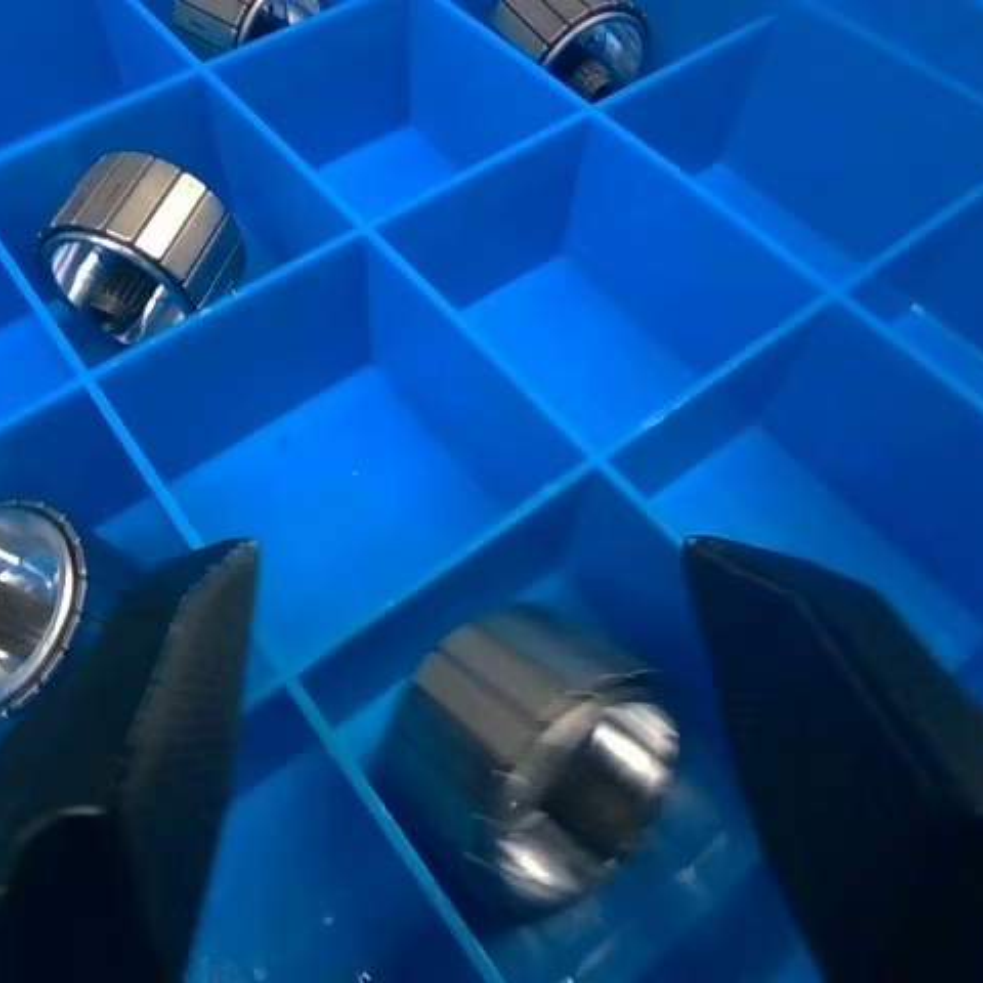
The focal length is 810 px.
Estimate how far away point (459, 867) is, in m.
0.104
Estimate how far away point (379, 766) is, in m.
0.116
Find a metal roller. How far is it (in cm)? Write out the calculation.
Location: (529, 762)
Edge pixels: (467, 887), (585, 635)
Apparent size = √((585 - 467)² + (887 - 635)²) = 278 px
Real size ≈ 3.6 cm
Depth = focal length × real size / apparent size = 810 × 3.6 / 278 = 10.5 cm
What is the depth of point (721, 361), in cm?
14.9
